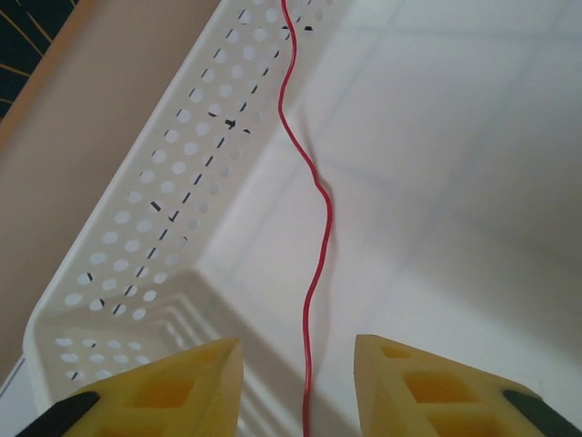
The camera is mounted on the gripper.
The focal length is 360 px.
[request] How much distance separates the camera from the point at (280, 248)?
[reply] Around 22.5 cm.
[request] How much is the distance from the point at (213, 102) to the perforated basket wall at (164, 209)?
[reply] About 7.6 cm apart.
[request] Is it the case that the point at (453, 86) is closer to the camera than the perforated basket wall at (164, 209)?
[reply] yep
